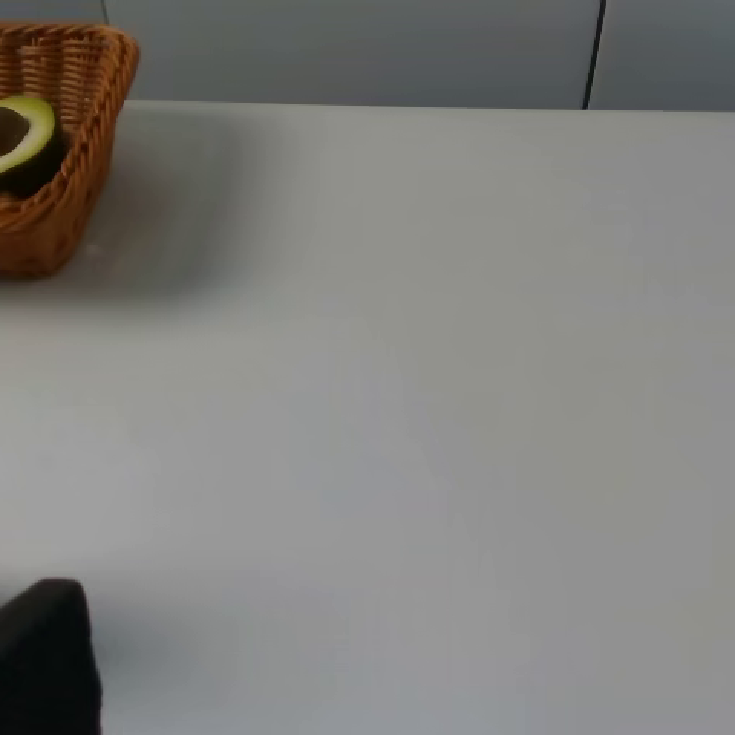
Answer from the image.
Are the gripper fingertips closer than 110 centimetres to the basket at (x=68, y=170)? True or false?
True
